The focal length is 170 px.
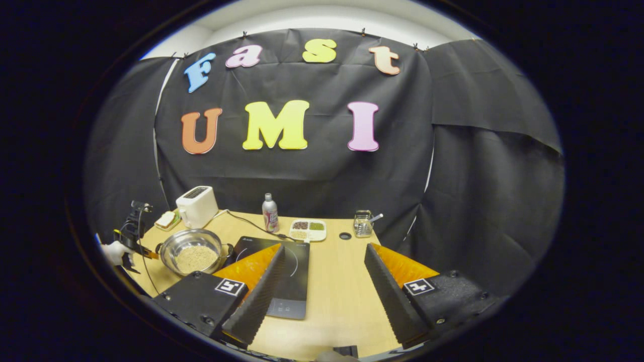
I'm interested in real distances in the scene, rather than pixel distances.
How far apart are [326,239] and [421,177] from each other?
0.66m

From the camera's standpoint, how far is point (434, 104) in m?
0.63

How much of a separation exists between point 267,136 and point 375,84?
661 millimetres

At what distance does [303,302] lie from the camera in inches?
12.06

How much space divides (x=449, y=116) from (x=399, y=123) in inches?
11.65

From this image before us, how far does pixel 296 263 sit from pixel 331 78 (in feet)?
3.14

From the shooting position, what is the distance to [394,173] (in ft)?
2.71

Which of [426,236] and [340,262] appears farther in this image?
[426,236]

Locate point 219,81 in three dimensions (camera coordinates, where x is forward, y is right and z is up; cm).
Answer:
(62.2, -62.3, 71.8)

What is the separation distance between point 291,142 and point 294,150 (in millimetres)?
48

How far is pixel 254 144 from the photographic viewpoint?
0.80 m

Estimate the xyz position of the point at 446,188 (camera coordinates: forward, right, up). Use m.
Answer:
(0.650, 0.634, -0.021)

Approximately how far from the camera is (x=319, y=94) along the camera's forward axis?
71.2 centimetres

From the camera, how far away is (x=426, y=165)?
78.3 cm

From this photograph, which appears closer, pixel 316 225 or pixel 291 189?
pixel 316 225

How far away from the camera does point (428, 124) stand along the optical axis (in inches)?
27.86

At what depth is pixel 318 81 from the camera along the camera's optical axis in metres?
0.69

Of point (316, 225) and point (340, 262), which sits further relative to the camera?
point (316, 225)

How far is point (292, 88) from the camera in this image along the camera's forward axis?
70.3 cm

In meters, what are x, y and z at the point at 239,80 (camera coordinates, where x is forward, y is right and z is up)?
(0.650, -0.479, 0.692)

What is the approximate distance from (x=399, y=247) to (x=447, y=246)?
0.45m
